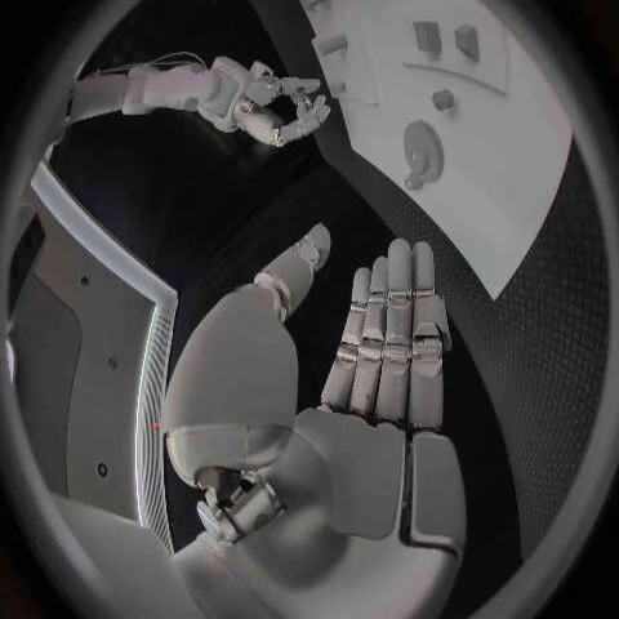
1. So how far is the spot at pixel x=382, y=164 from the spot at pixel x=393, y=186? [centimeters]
4.0
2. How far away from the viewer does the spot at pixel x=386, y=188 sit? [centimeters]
31.2
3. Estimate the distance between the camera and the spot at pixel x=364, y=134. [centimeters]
26.2
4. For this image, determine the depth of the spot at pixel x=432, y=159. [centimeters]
13.3
